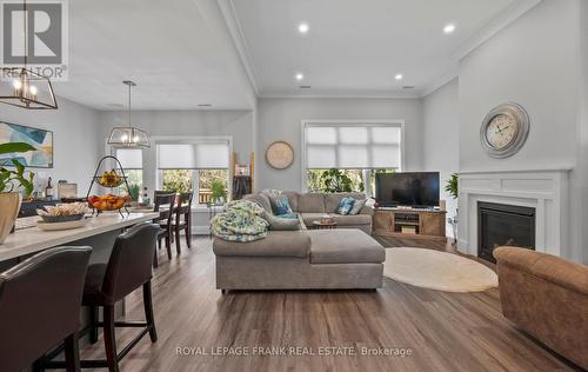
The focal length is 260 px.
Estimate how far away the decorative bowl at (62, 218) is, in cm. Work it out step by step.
Endpoints: (41, 219), (83, 217)
Real size: about 25.7 cm
Apparent size = sqrt((83 - 41)^2 + (219 - 217)^2) = 42 px
Distance = focal length * real size / apparent size = 260 * 25.7 / 42 = 159.1 cm
